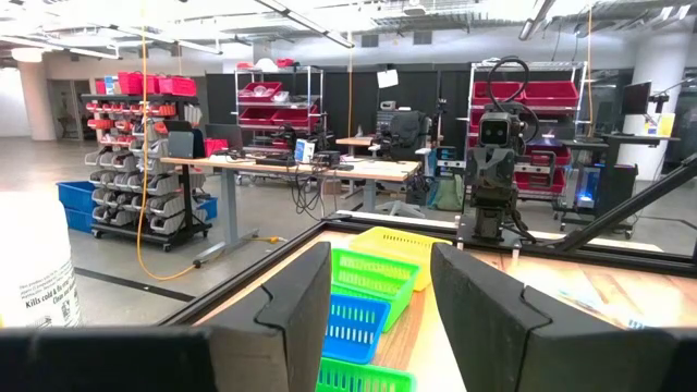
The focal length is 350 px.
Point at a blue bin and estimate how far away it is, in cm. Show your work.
Position in the image: (73, 190)
Endpoints: (75, 182), (77, 210)
Size in pixels = sqrt((77 - 75)^2 + (210 - 182)^2) = 28 px
Real size ≈ 25.6 cm
Distance from the camera = focal length * real size / size in pixels = 350 * 25.6 / 28 = 320.0 cm
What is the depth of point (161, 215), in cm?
273.8
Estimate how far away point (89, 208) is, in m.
3.113
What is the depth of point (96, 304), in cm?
203.9
